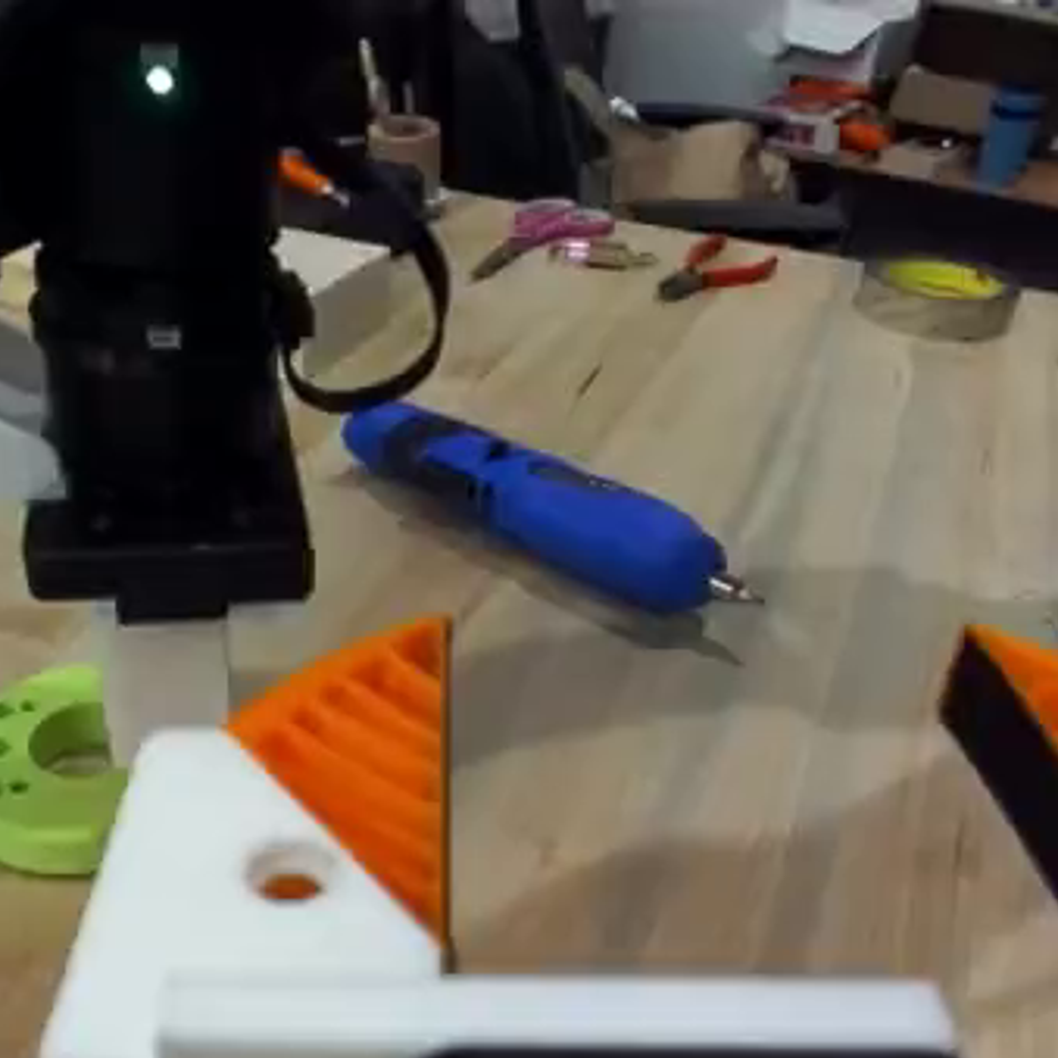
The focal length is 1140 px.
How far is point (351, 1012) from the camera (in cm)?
10.4
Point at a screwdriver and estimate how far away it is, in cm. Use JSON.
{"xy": [610, 535], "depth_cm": 47.5}
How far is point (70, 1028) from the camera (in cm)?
11.3
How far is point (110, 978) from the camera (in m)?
0.118
